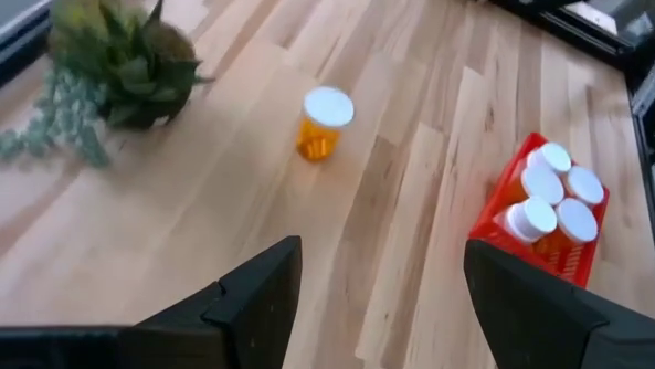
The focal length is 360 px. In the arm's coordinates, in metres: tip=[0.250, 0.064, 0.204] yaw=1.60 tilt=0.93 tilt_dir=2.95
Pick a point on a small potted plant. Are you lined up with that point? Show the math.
Small potted plant: at (122, 80)
Going straight down, the gripper lands at: (296, 353)
Offset right in the image ≈ -0.145 m
Offset up in the image ≈ 0.151 m
Image right, in the arm's axes = (cos(yaw), sin(yaw)) = (cos(1.60), sin(1.60)) = (-0.029, 1.000)
Image up, in the arm's axes = (-sin(yaw), cos(yaw)) = (-1.000, -0.029)
Move = offset right * image right + offset up * image up = -0.145 * (-0.029, 1.000) + 0.151 * (-1.000, -0.029) = (-0.147, -0.149) m
New position = tip + move = (0.250, 0.064) + (-0.147, -0.149) = (0.103, -0.085) m
Distance to move = sqrt((-0.147)^2 + (-0.149)^2) = 0.209 m
Lined up (within 0.02 m)? 0.209 >= 0.02, so no
